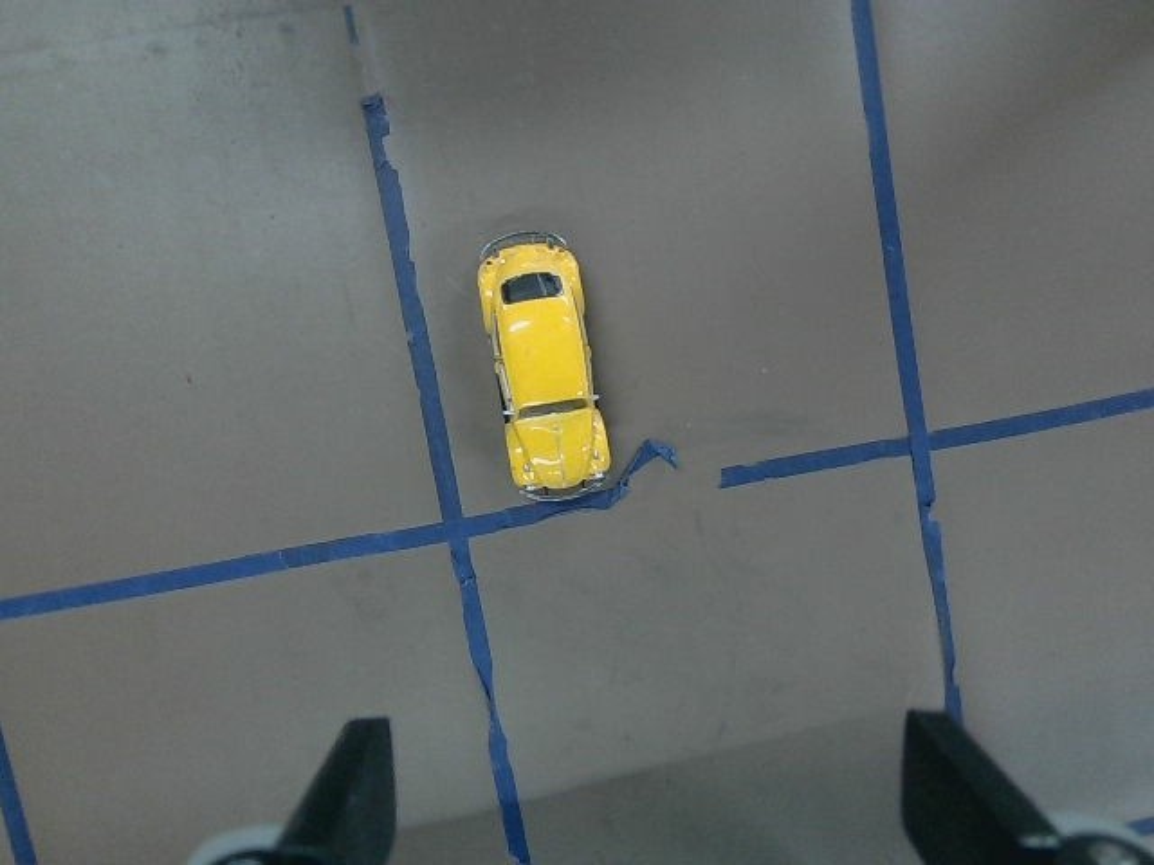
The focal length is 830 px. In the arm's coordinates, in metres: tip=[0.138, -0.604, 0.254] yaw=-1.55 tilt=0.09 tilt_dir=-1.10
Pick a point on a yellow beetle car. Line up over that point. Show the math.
Yellow beetle car: at (527, 274)
Going straight down, the gripper lands at: (564, 521)
Offset right in the picture ≈ -0.018 m
Offset up in the picture ≈ 0.118 m
Picture right, in the arm's axes = (cos(yaw), sin(yaw)) = (cos(-1.55), sin(-1.55)) = (0.021, -1.000)
Picture up, in the arm's axes = (-sin(yaw), cos(yaw)) = (1.000, 0.021)
Move = offset right × picture right + offset up × picture up = -0.018 × (0.021, -1.000) + 0.118 × (1.000, 0.021) = (0.118, 0.020) m
New position = tip + move = (0.138, -0.604) + (0.118, 0.020) = (0.256, -0.584) m
Distance to move = √(0.118² + 0.020²) = 0.120 m
Lined up before the move (within 0.02 m)? 0.120 ≥ 0.02, so no
